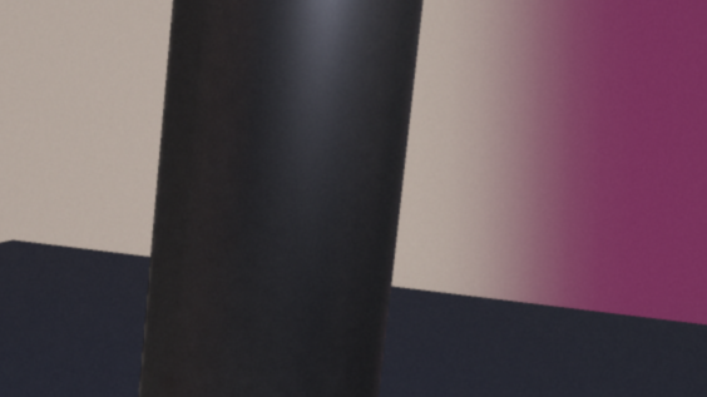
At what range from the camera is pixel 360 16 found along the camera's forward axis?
1.102ft

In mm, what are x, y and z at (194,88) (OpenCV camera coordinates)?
(-43, -30, 342)

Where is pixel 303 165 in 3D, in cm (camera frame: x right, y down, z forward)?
(-1.3, -0.9, 33.5)

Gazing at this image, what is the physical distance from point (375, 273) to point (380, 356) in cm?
3.0

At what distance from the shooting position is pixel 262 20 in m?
0.331

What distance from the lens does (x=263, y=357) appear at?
1.116 ft

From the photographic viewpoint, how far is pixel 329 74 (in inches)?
13.16

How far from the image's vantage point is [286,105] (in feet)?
1.094

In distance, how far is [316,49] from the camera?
1.089 feet

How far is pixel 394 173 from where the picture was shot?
355mm

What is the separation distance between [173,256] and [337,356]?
0.175 ft

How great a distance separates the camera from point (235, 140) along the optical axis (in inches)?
13.22

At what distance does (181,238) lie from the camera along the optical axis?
34.6 cm

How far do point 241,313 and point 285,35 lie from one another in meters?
0.075

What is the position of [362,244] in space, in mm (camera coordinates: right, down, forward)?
(3, 13, 348)
